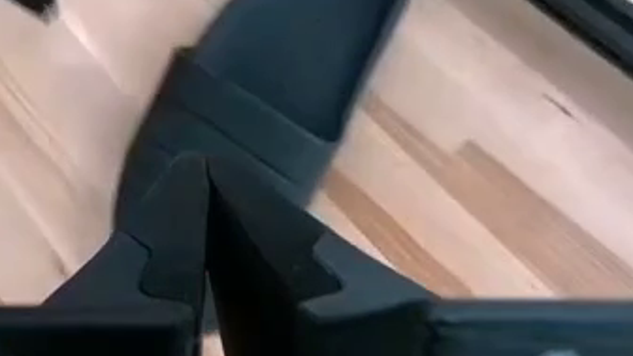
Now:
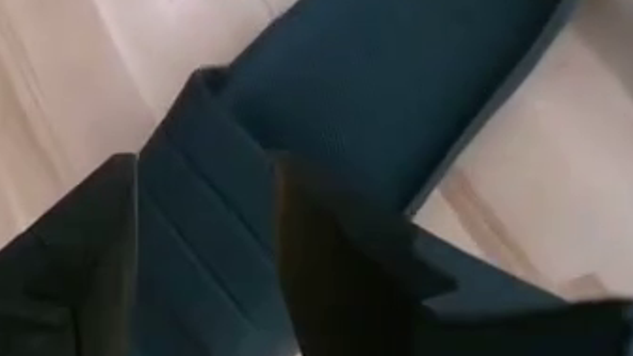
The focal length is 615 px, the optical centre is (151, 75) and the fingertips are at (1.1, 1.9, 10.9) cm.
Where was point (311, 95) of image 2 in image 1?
[262, 50]
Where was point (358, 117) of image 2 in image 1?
[298, 61]
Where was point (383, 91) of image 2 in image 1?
[311, 39]
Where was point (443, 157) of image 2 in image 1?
[355, 84]
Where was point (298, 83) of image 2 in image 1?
[251, 44]
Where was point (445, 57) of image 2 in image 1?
[348, 9]
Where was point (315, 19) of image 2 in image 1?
[250, 3]
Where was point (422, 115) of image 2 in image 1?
[341, 51]
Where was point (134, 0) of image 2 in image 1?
[99, 12]
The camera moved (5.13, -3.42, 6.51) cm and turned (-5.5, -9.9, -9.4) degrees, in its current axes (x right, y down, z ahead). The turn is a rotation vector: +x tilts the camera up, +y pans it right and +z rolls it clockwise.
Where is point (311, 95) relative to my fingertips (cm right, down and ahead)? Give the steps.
Match in image 1: (262, 50)
Lens distortion: small
Without the rotation = (262, 50) rotated by (5.5, 9.9, 9.4) degrees = (385, 17)
Parallax in y = 17 − 95 = -78 px
Pixels from centre = 17 − 75 = -58 px
Depth = (focal length × move down − pixels from centre × move ahead) ÷ parallax = (615 × (-3.42) − (-58) × 6.51) ÷ (-78) = (-2103.3 − (-377.58)) ÷ (-78) = -1725.72 ÷ (-78) = 22.1 cm
Right of the camera = (x − centre x) × depth ÷ focal length = (311 − 151) × 22.1 ÷ 615 = 5.7 cm
Down from the camera = (y − centre y) × depth ÷ focal length = (95 − 75) × 22.1 ÷ 615 = 0.7 cm
Offset = (right, down, depth) − fingertips = (5.7, 0.7, 22.1) − (1.1, 1.9, 10.9) = (4.6, -1.2, 11.2) cm
Would the fingertips close on that exact spot? no
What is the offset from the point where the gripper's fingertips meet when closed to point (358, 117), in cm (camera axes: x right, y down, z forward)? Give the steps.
Match in image 1: (298, 61)
Lens distortion: small
Without the rotation = (298, 61) rotated by (5.5, 9.9, 9.4) degrees = (422, 34)
Parallax in y = 34 − 117 = -83 px
Pixels from centre = 34 − 75 = -41 px
Depth = (focal length × move down − pixels from centre × move ahead) ÷ parallax = (615 × (-3.42) − (-41) × 6.51) ÷ (-83) = (-2103.3 − (-266.91)) ÷ (-83) = -1836.39 ÷ (-83) = 22.1 cm
Right of the camera = (x − centre x) × depth ÷ focal length = (358 − 151) × 22.1 ÷ 615 = 7.4 cm
Down from the camera = (y − centre y) × depth ÷ focal length = (117 − 75) × 22.1 ÷ 615 = 1.5 cm
Offset = (right, down, depth) − fingertips = (7.4, 1.5, 22.1) − (1.1, 1.9, 10.9) = (6.3, -0.4, 11.2) cm
Would the fingertips close on that exact spot? no
